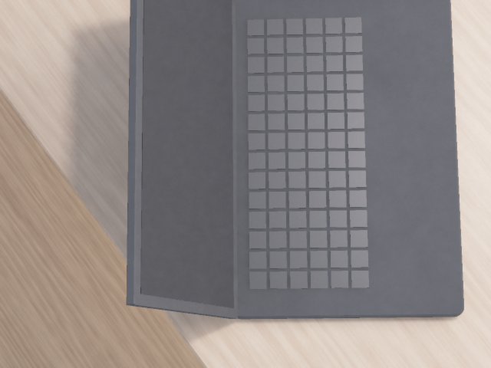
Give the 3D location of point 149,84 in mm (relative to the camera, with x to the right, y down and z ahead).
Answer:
(-78, -81, 897)

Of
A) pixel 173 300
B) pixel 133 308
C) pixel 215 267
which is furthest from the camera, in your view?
pixel 133 308

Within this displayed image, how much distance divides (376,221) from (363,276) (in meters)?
0.05

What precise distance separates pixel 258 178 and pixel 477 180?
8.21 inches

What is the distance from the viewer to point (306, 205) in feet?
3.40

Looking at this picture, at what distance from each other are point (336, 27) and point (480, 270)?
0.27 metres

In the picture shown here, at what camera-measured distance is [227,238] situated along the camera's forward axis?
1.01m

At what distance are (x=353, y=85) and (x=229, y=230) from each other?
0.18 metres

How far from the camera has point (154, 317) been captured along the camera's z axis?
1887 millimetres

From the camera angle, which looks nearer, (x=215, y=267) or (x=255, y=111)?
(x=215, y=267)

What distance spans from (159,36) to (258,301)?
0.27m

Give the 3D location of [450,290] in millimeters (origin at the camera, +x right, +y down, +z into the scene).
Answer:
(190, 98, 1016)

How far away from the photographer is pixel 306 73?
41.75 inches

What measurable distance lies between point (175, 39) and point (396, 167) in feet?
0.82

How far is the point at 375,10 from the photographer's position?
3.508ft

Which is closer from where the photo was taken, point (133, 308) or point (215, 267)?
point (215, 267)

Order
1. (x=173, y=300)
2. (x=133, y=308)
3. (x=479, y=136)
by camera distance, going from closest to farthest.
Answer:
(x=173, y=300), (x=479, y=136), (x=133, y=308)

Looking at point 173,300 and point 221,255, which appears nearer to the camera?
point 173,300

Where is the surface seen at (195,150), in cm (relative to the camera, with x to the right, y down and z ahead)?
(-4.4, -2.9, 96.5)

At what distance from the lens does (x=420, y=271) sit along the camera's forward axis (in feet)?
3.35

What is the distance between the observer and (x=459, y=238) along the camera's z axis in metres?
1.02

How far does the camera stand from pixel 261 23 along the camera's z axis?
107.1 centimetres

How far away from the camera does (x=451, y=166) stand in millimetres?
1037
